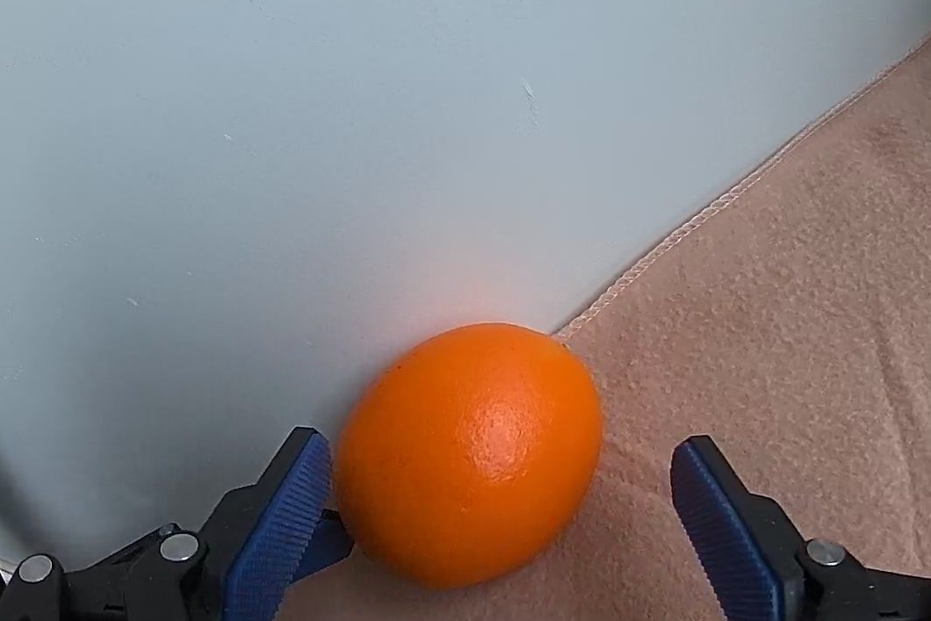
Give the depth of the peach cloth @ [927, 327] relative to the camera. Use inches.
4.5 inches.
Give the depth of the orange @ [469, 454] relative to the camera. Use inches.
4.5 inches.
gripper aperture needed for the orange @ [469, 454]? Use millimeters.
Somewhere near 60 millimeters.
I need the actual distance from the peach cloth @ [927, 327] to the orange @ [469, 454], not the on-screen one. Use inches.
~5.0 inches
